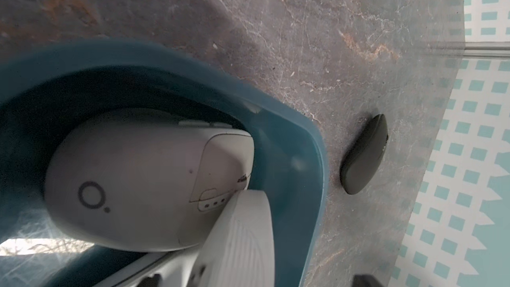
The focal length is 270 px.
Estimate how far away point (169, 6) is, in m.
0.14
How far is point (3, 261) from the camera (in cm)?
10.7
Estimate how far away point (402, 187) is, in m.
0.56
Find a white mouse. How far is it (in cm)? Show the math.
Position in the image: (144, 174)
Opposite edges: (133, 250), (160, 112)
Span in pixels = √((160 - 133)² + (250 - 112)²) = 141 px
True span ≈ 5.9 cm
Distance = focal length × true span / span in pixels = 270 × 5.9 / 141 = 11.3 cm
